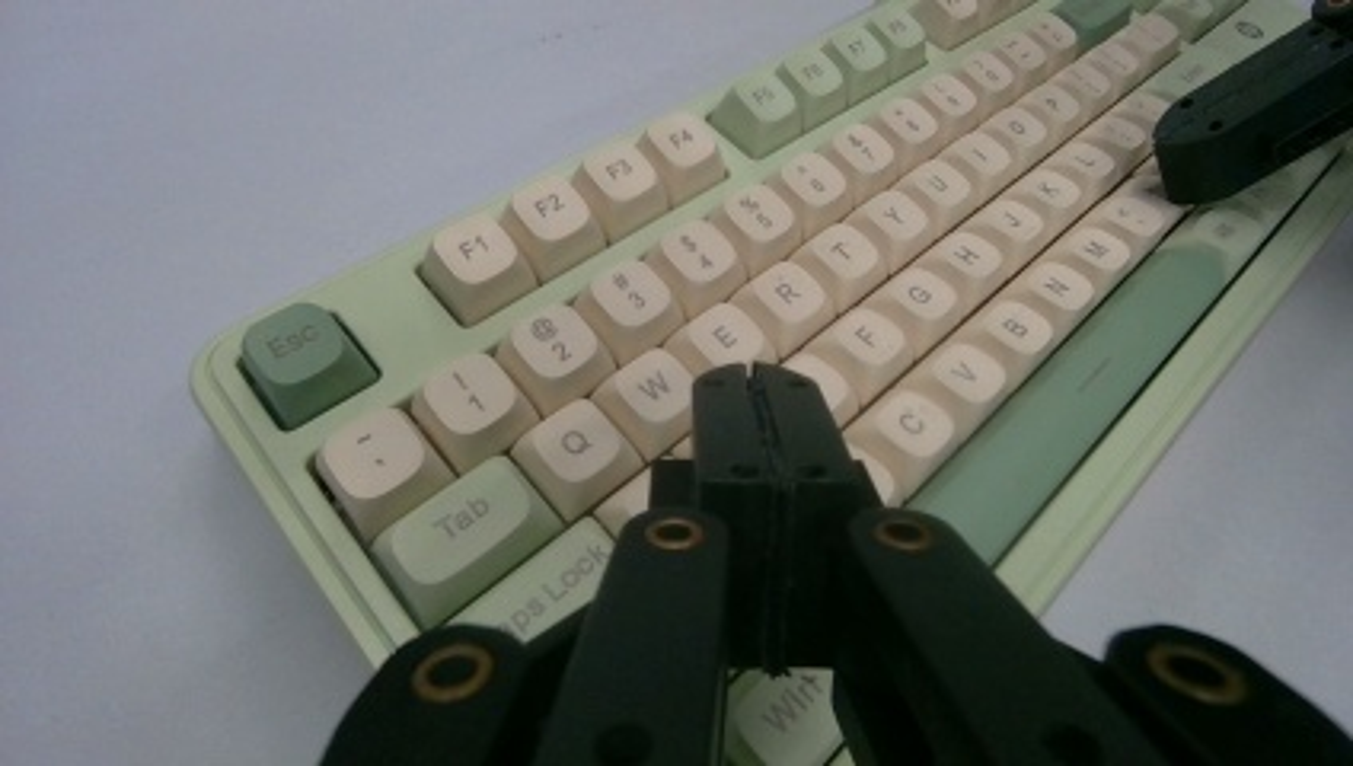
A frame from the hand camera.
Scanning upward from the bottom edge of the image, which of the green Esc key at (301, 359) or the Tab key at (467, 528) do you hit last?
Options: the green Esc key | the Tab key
the green Esc key
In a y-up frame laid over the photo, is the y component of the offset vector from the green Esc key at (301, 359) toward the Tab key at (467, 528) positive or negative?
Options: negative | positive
negative
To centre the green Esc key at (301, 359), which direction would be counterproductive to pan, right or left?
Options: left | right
right
